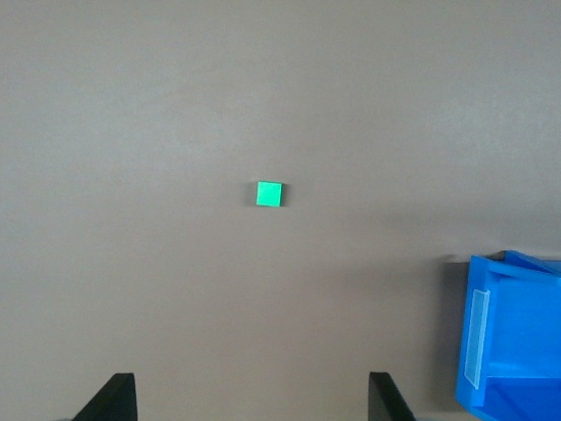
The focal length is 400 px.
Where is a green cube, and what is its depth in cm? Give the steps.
Position in the image: (269, 191)
Edge pixels: (256, 193), (281, 194)
Apparent size = √((281 − 256)² + (194 − 193)²) = 25 px
Physical size ≈ 3.7 cm
Distance = focal length × physical size / apparent size = 400 × 3.7 / 25 = 59.2 cm
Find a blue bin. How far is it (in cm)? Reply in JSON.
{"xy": [530, 363], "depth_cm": 65.8}
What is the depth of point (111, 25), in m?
0.584
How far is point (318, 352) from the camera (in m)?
0.674
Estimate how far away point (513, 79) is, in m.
0.573
